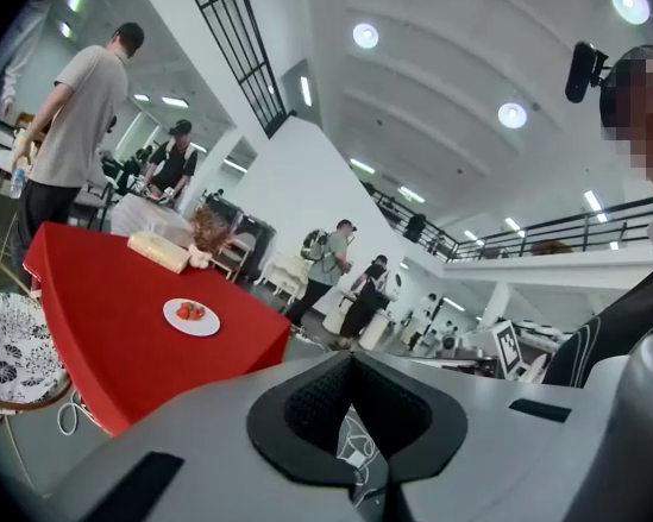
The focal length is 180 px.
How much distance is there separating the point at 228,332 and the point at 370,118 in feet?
18.710

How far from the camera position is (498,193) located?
366.4cm

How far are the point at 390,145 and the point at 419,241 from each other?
3.038 m

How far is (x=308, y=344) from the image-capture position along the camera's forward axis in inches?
85.97

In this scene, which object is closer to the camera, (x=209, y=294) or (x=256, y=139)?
(x=209, y=294)

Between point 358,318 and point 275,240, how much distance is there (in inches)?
83.76

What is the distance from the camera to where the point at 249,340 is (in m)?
0.494

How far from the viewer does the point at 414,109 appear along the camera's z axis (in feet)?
11.051

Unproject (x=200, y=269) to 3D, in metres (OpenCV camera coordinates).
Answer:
(-0.568, 0.035, 0.735)

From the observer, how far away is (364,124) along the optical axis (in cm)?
432.6

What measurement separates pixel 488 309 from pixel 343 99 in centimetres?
612.1

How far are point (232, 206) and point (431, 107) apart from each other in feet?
16.307

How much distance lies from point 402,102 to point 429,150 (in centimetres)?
150.7

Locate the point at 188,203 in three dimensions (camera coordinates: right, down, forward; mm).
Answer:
(-2632, -1075, 2950)

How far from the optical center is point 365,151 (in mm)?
5048

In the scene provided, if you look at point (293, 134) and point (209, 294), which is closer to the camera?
point (209, 294)

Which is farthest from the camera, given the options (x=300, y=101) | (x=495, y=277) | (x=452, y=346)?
(x=300, y=101)

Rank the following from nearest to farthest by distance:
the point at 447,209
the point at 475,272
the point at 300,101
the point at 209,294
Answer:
the point at 209,294 → the point at 475,272 → the point at 300,101 → the point at 447,209

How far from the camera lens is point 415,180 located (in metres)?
4.993

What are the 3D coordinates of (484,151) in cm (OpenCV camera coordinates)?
(399.7, -290.3, 318.2)

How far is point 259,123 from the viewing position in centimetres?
321.4

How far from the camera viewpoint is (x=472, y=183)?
408.5 centimetres

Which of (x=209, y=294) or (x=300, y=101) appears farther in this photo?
(x=300, y=101)
